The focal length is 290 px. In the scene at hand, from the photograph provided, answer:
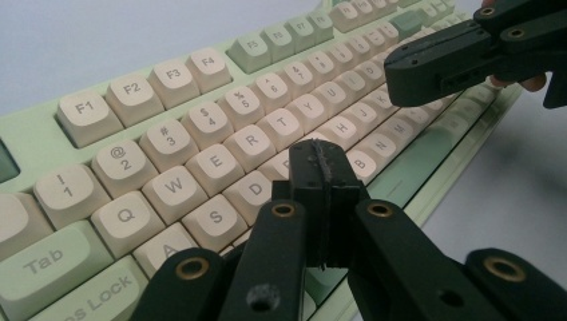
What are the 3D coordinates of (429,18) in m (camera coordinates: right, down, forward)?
(0.118, -0.113, 0.229)

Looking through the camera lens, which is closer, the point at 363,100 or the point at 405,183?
the point at 405,183

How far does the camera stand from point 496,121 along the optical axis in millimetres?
190

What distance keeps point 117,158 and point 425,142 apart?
144 mm

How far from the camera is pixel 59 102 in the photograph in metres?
0.106

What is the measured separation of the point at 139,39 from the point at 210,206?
15.1 cm

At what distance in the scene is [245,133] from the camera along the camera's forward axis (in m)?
0.126

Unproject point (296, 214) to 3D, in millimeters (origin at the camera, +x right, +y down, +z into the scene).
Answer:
(3, 13, 70)

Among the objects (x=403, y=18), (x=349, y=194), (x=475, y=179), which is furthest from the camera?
(x=403, y=18)

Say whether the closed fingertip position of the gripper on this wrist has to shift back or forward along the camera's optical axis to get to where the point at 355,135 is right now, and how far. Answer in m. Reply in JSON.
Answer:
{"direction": "forward", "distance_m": 0.030}

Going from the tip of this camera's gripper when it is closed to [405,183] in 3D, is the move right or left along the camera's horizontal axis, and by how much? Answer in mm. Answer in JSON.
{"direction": "right", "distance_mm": 46}

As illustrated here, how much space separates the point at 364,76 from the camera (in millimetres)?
170

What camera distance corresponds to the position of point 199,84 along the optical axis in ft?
0.444

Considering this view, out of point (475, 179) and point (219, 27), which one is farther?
point (219, 27)

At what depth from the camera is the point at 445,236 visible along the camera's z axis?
0.154 metres

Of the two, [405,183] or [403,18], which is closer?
[405,183]

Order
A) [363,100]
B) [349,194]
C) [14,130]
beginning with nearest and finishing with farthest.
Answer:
[349,194] < [14,130] < [363,100]

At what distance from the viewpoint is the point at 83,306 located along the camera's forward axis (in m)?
0.080

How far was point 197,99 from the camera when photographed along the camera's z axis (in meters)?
0.134

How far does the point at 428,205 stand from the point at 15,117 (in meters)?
0.176

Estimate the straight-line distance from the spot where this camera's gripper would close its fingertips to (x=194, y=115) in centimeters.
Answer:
5.4

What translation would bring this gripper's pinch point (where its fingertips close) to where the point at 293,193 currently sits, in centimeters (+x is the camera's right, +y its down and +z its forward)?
(-0.8, 0.2, -3.5)

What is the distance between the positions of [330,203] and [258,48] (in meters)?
0.106

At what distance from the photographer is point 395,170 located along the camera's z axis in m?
0.136

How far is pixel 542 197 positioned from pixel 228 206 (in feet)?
0.682

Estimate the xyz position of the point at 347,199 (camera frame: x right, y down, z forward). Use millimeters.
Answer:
(17, 11, 76)

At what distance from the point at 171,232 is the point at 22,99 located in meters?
0.125
